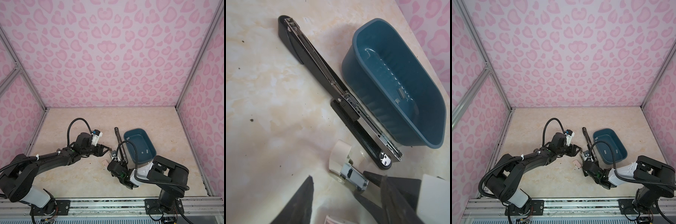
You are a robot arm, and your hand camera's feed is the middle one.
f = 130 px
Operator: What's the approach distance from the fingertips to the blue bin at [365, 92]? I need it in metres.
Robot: 0.148m.
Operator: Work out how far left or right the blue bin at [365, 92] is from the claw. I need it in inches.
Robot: Right 1.4in.
